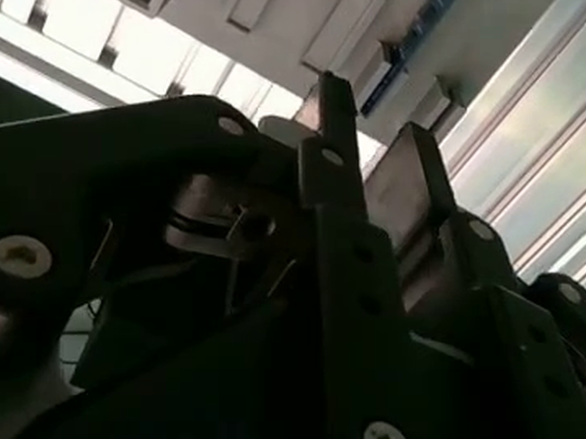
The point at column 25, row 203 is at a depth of 8cm.
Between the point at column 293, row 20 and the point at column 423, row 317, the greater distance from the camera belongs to the point at column 293, row 20.
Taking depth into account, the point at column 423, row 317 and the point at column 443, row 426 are 4cm apart.
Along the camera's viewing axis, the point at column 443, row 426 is 8cm out.
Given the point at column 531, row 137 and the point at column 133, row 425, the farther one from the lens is the point at column 531, row 137.
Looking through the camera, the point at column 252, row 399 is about 7cm away.
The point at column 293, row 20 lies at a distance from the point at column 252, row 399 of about 28cm.
